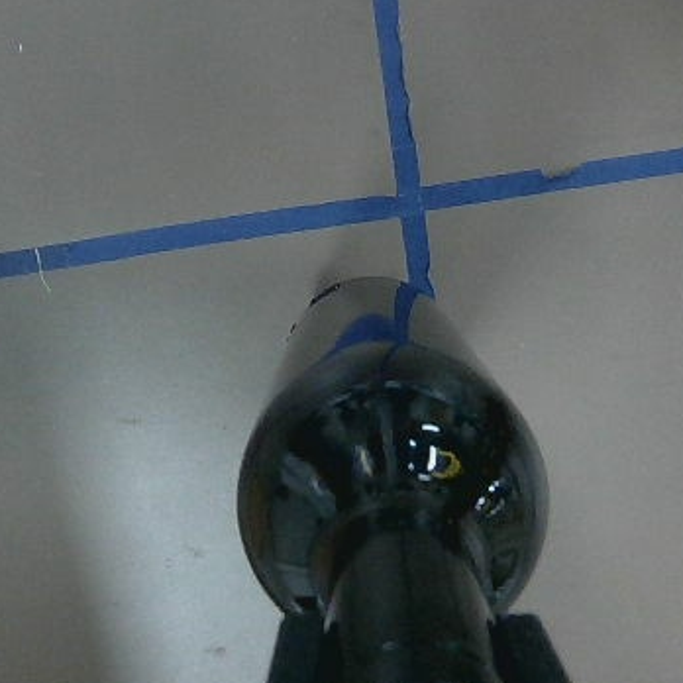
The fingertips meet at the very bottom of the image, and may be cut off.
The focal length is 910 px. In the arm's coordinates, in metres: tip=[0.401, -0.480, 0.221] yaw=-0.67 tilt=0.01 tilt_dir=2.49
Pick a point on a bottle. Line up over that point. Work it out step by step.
Bottle: at (395, 493)
Where the gripper would land: (373, 423)
Error right in the image ≈ -0.001 m
Error up in the image ≈ 0.026 m, after correcting for the viewing angle (in raw pixels, the point is below the landing spot)
Image right, in the arm's axes = (cos(yaw), sin(yaw)) = (cos(-0.67), sin(-0.67)) = (0.784, -0.621)
Image up, in the arm's axes = (-sin(yaw), cos(yaw)) = (0.621, 0.784)
Move = error right * image right + error up * image up = -0.001 * (0.784, -0.621) + 0.026 * (0.621, 0.784) = (0.015, 0.021) m
Target = tip + move = (0.401, -0.480) + (0.015, 0.021) = (0.416, -0.459) m
Distance to move = sqrt(0.015^2 + 0.021^2) = 0.026 m
Lined up already (within 0.02 m)? 0.026 >= 0.02, so no
